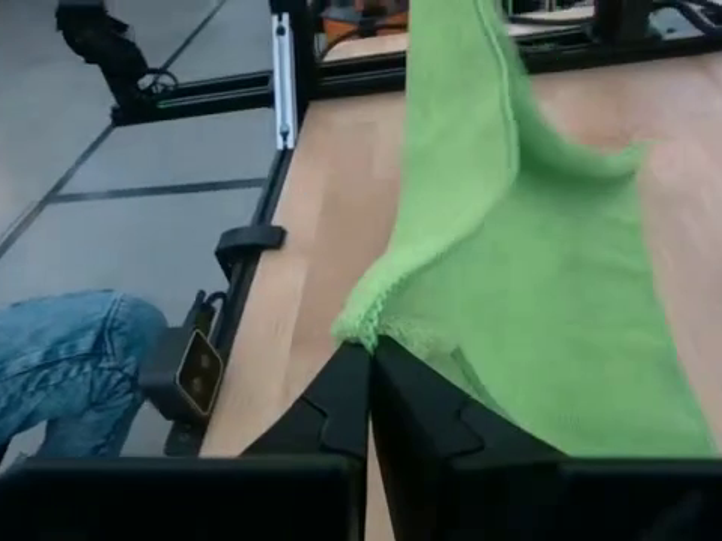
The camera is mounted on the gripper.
**Question:** Roughly how far is point [644, 337] from point [575, 23] in the actual scene?
**Answer:** Approximately 45.3 centimeters

**Question:** Depth of point [273, 35] from the viewer?
**Answer:** Approximately 53.4 centimeters

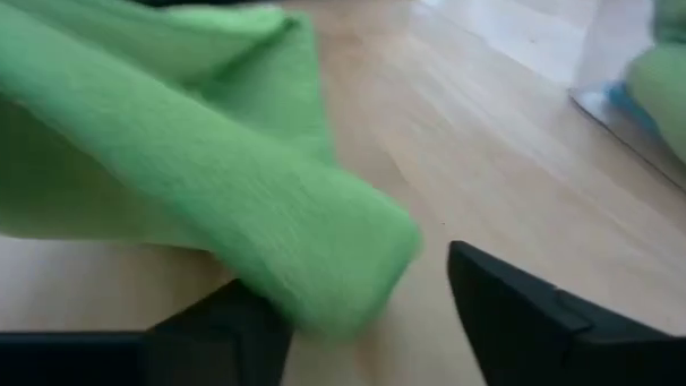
**Question:** Roughly how far is point [333, 300] from point [156, 144] in the actual scene?
**Answer:** Approximately 5.3 centimeters

**Question:** Depth of point [25, 309] from the viewer?
**Answer:** Approximately 13.9 centimeters

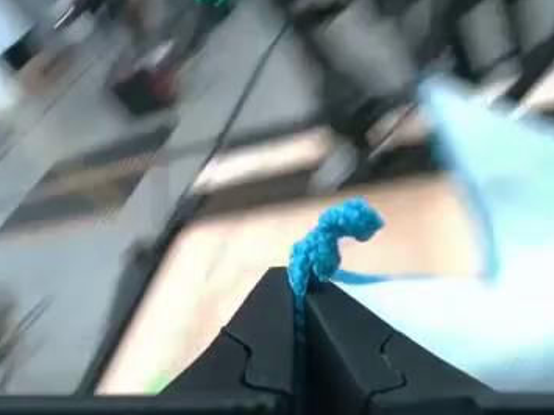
**Question:** Roughly how far is point [423, 183] from point [41, 376] in the actual scene?
**Answer:** Approximately 216.9 centimeters

**Question:** Depth of point [41, 376] from the viewer?
**Answer:** Approximately 225.7 centimeters

